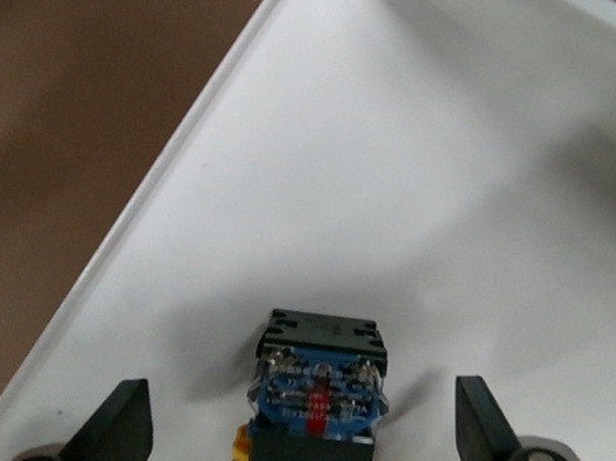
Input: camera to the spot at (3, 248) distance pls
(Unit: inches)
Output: Somewhere near 12.4in.
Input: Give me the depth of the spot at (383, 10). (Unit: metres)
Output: 0.149m, roughly.
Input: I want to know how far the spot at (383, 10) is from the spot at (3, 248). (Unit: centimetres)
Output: About 27.0cm apart.
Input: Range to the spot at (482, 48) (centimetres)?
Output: Its depth is about 15.0cm.
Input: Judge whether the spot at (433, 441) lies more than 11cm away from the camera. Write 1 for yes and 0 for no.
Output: 1
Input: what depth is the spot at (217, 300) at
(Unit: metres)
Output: Approximately 0.168m.
